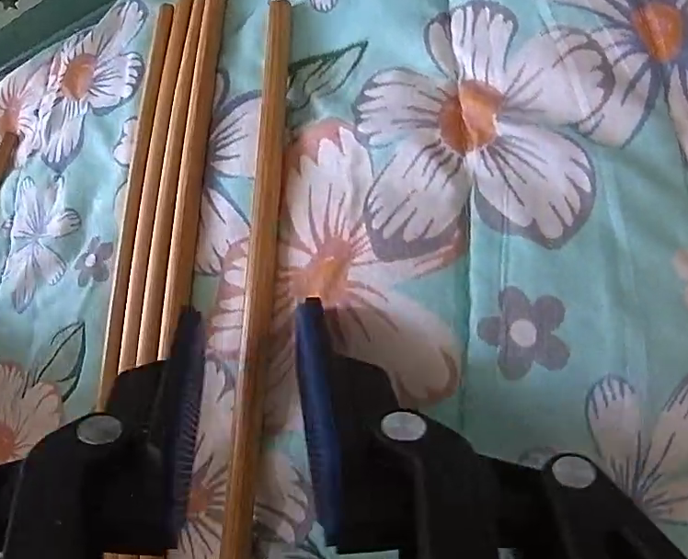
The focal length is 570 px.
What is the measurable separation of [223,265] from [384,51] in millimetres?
71

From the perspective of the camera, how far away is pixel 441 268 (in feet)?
0.40

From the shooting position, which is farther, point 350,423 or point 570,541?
point 350,423

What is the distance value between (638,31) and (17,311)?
0.21 m

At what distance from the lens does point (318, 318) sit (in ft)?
0.38

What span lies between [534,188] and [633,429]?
54 mm

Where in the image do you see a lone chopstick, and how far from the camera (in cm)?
(261, 201), 14.4 cm

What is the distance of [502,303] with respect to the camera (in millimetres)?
113

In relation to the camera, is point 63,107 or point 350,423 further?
point 63,107

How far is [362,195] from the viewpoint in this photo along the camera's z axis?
0.14 metres

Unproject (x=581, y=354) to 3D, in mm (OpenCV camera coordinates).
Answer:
(46, 16, 103)

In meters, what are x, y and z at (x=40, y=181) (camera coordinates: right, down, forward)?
(-0.115, -0.035, 0.191)

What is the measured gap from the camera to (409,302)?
122mm

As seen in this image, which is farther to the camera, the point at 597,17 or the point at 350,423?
the point at 597,17

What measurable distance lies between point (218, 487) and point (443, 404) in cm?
6.1

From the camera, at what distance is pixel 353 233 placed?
13.3 centimetres

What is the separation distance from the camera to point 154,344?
0.15 metres

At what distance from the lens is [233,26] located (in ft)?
0.56
